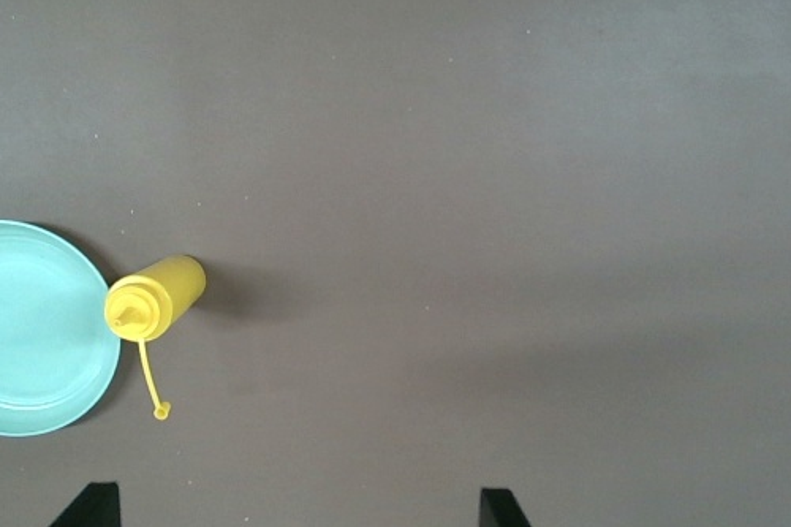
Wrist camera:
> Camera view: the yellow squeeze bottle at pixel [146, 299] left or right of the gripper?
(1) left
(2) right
(1) left
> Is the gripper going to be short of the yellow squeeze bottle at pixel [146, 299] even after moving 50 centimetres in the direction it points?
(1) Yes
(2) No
(2) No
